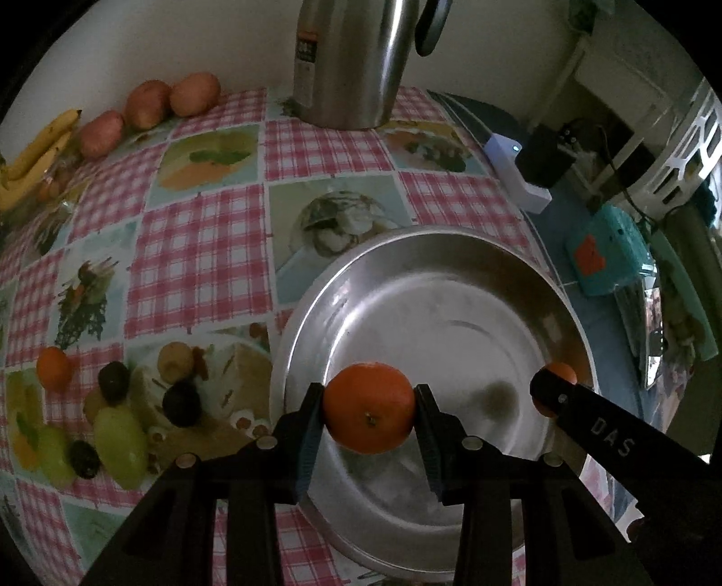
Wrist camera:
**Tell me the x, y and z of the steel kettle as seen from the camera, in cm, with x right, y down, z forward.**
(-1.2, -23.7, 22.9)

